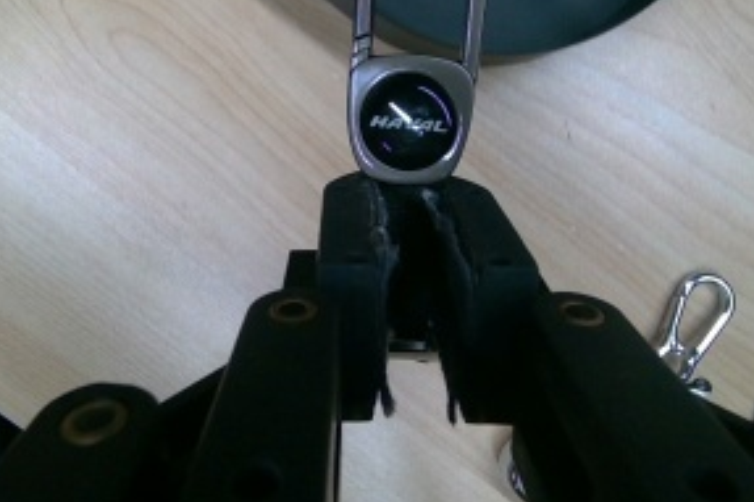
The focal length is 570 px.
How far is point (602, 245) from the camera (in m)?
0.216
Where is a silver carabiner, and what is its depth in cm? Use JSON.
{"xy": [668, 340], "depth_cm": 21.7}
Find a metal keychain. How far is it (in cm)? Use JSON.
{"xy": [408, 88], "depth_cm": 7.5}
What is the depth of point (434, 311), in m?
0.088
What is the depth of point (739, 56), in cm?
21.2
